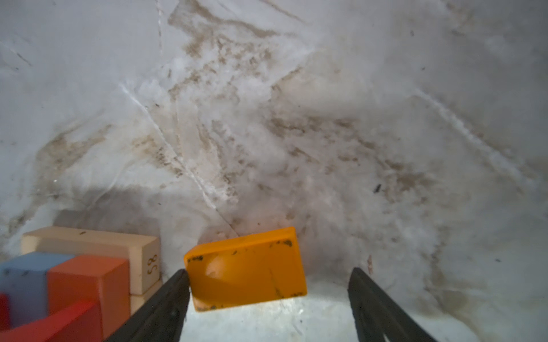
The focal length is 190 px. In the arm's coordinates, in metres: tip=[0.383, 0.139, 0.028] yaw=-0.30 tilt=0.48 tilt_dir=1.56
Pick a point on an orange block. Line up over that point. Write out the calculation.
Orange block: pixel (246, 266)
Where the gripper would land: (267, 279)
Error right in the image ≈ -0.010 m
Error up in the image ≈ 0.006 m
Image right, in the arm's axes = (cos(yaw), sin(yaw)) = (cos(-0.30), sin(-0.30)) = (0.955, -0.296)
Image up, in the arm's axes = (-sin(yaw), cos(yaw)) = (0.296, 0.955)
Move = error right · image right + error up · image up = -0.010 · (0.955, -0.296) + 0.006 · (0.296, 0.955) = (-0.008, 0.009) m
Target = tip + move = (0.383, 0.139) + (-0.008, 0.009) = (0.375, 0.148) m
Length of the move = √((-0.008)² + 0.009²) = 0.012 m
Lined up already (within 0.02 m)? 0.012 < 0.02, so yes
